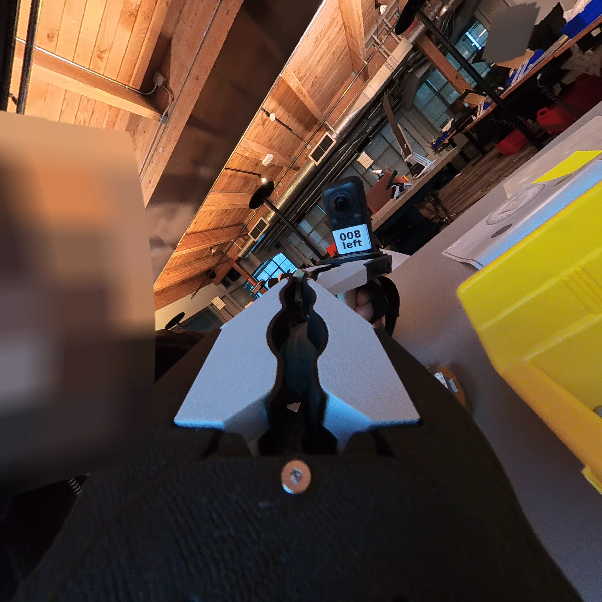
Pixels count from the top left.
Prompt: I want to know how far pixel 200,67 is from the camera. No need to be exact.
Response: 255 centimeters

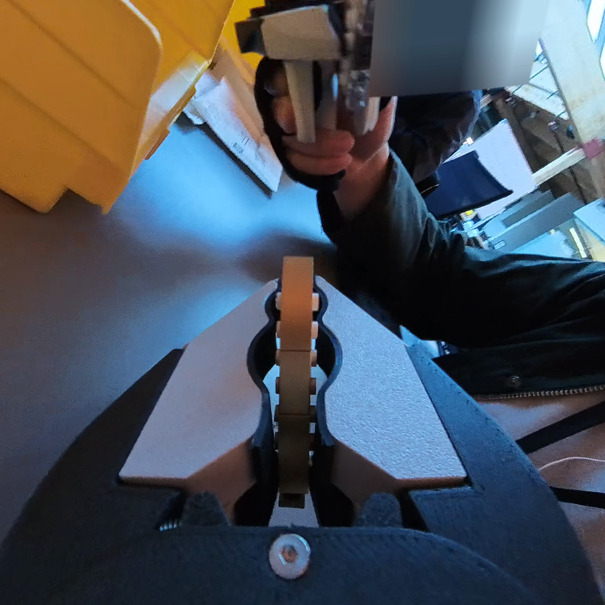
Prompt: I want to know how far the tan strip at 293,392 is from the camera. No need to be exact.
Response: 10 centimeters

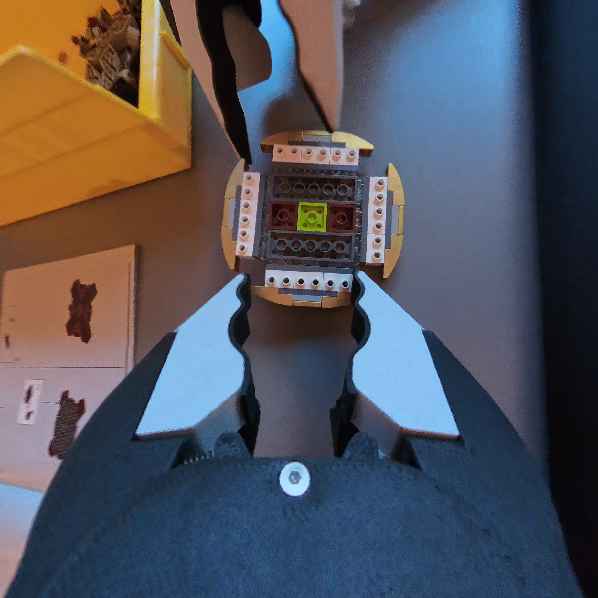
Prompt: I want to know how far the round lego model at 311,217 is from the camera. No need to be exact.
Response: 15 centimeters

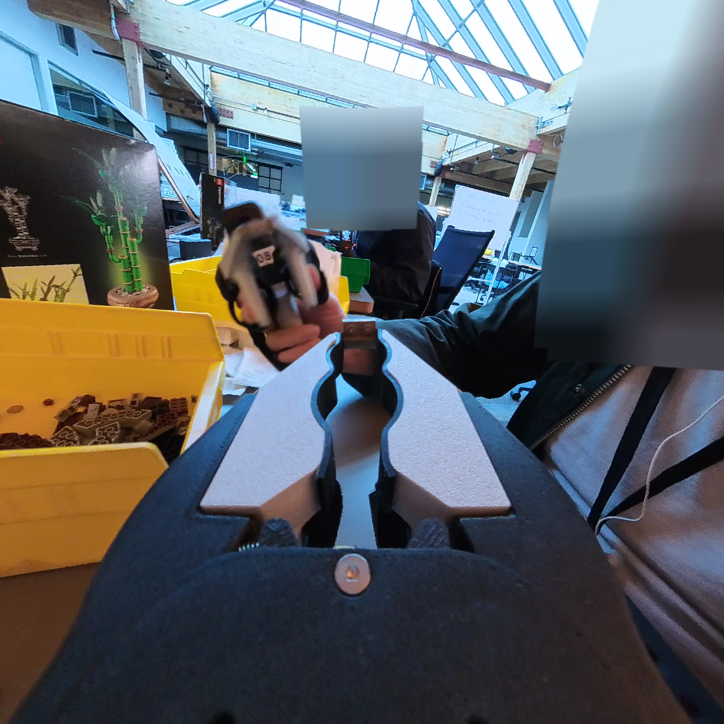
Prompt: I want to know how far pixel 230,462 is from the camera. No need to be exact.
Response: 7 centimeters

